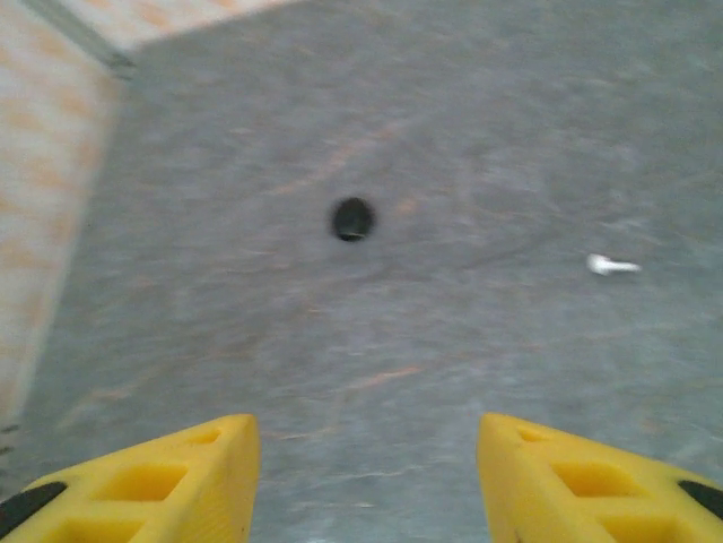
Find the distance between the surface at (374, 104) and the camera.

20.6 inches

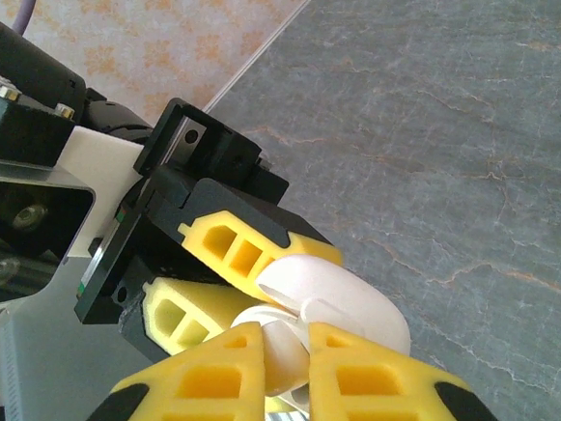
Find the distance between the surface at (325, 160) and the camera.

19.7 inches

